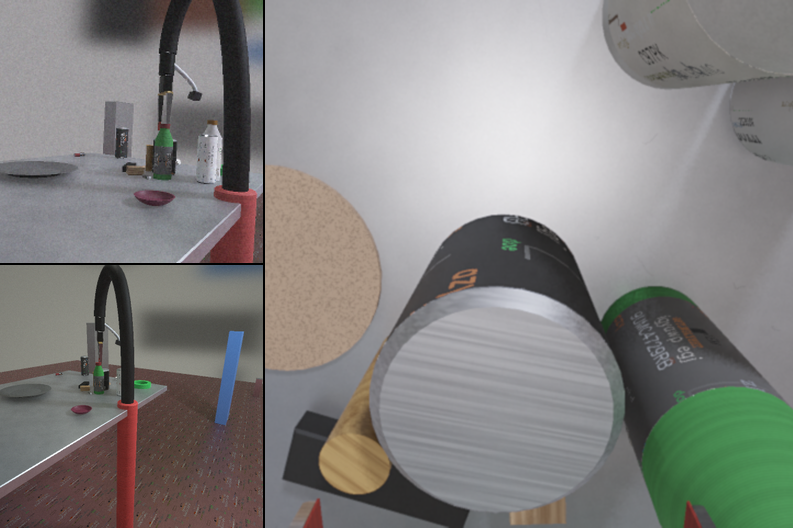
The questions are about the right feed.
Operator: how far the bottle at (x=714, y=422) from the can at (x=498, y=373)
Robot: Roughly 2.4 in
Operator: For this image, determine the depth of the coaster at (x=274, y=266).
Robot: Roughly 9.5 in
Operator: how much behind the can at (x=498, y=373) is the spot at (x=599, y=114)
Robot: Roughly 3.4 in
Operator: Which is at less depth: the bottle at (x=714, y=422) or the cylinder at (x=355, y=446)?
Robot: The bottle
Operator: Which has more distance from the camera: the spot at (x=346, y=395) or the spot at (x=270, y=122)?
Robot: The spot at (x=346, y=395)
